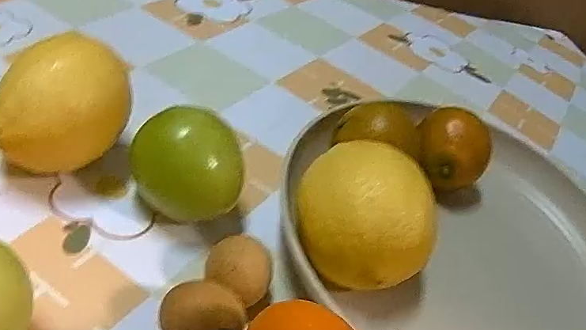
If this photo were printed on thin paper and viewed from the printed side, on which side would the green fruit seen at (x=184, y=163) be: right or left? Left.
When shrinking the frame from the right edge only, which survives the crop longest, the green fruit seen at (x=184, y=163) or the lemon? The green fruit.
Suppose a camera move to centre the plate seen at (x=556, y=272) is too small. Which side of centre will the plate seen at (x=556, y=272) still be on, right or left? Right.
